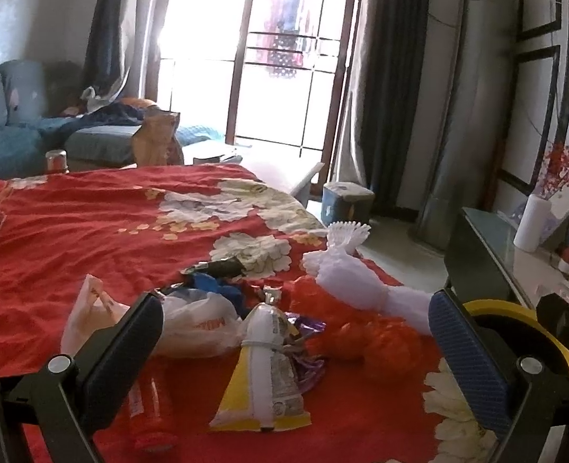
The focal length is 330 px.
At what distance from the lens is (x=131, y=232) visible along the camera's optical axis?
441mm

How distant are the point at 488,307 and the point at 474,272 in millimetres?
658

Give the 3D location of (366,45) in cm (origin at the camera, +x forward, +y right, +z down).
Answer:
(172.8, 50.2, -113.2)

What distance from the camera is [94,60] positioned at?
2058mm

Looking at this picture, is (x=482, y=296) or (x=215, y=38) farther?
(x=215, y=38)

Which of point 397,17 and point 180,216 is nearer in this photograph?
point 180,216

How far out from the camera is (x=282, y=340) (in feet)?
0.801

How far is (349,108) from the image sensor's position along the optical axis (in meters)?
1.995

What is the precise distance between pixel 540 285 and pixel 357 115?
151.0 centimetres

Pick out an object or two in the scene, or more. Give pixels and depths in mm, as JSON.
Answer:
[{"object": "slippery yellow wrapper", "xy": [263, 379], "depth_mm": 218}, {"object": "red cloth", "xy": [79, 232], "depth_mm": 409}]

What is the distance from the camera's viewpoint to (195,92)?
2497mm

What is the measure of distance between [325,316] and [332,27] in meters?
2.396

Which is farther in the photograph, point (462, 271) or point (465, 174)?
point (465, 174)

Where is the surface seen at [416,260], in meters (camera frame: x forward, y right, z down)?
(1.734, 0.743, 0.169)

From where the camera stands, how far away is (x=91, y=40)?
200.1 centimetres

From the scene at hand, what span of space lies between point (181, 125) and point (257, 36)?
0.995 m

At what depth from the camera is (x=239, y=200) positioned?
2.054ft

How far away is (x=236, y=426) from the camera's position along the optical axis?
208 mm
